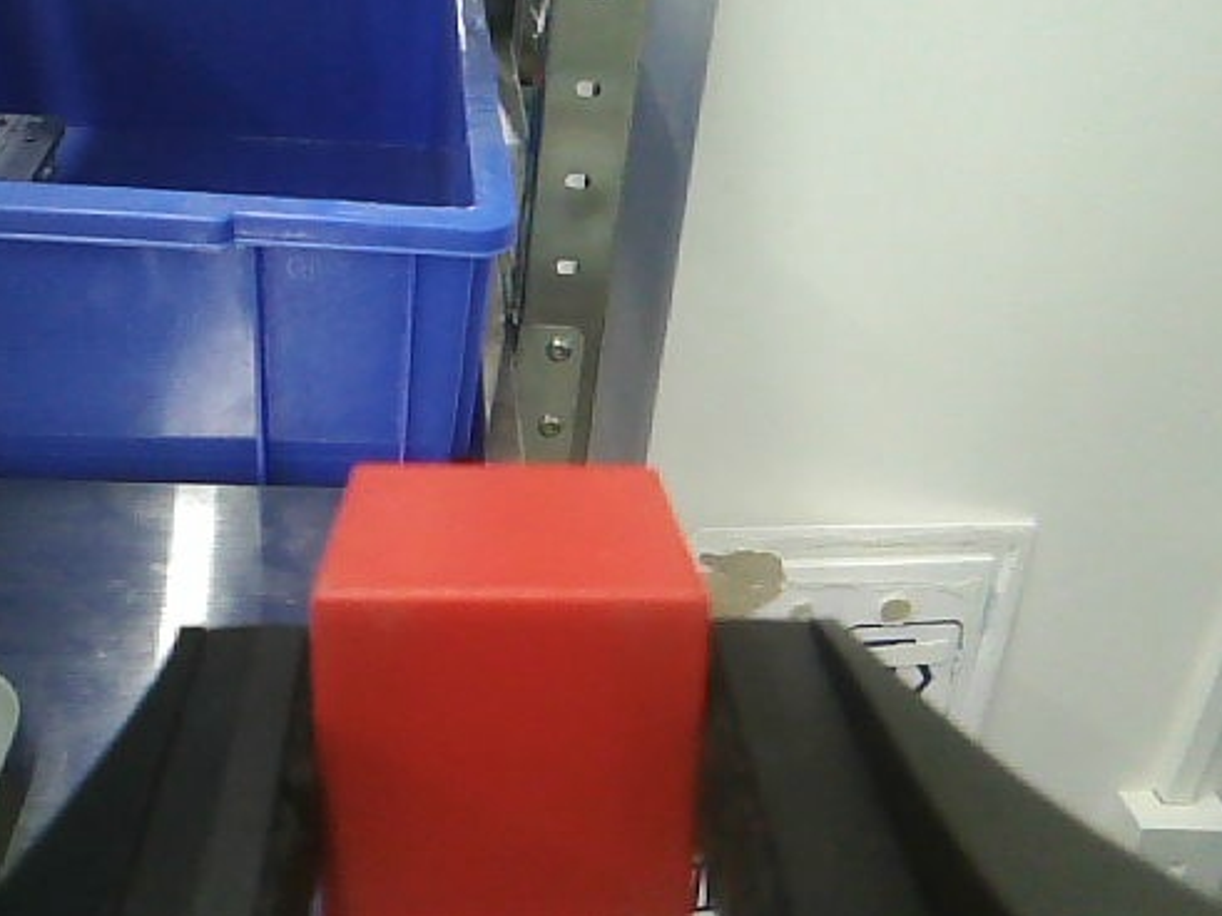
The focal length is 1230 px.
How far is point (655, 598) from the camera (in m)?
0.100
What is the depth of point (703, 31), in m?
0.719
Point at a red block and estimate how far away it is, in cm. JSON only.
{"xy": [513, 613], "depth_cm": 9.9}
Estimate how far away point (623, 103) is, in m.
0.641
